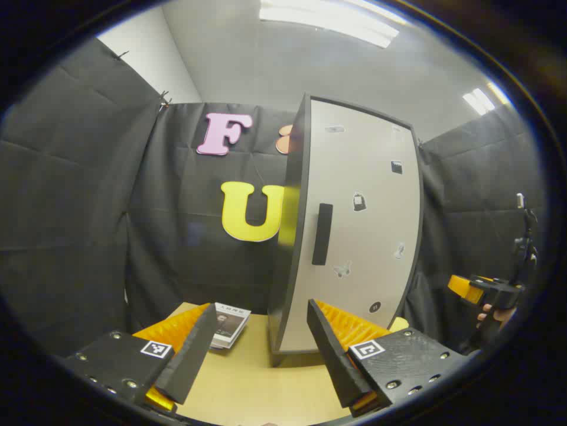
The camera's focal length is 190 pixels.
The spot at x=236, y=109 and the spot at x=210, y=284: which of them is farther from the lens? From the camera's viewpoint, the farther of the spot at x=236, y=109 and the spot at x=210, y=284 is the spot at x=236, y=109.
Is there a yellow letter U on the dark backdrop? Yes, there is.
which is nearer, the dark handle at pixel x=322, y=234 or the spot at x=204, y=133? Looking at the dark handle at pixel x=322, y=234 and the spot at x=204, y=133, what sits nearer the lens is the dark handle at pixel x=322, y=234.
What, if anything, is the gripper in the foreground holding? It is holding nothing.
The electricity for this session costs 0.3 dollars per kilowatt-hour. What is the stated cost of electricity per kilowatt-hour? 0.3 dollars per kilowatt-hour
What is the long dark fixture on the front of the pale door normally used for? It is normally used as a handle for pulling the door open.
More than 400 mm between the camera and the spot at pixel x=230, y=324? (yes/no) Yes.
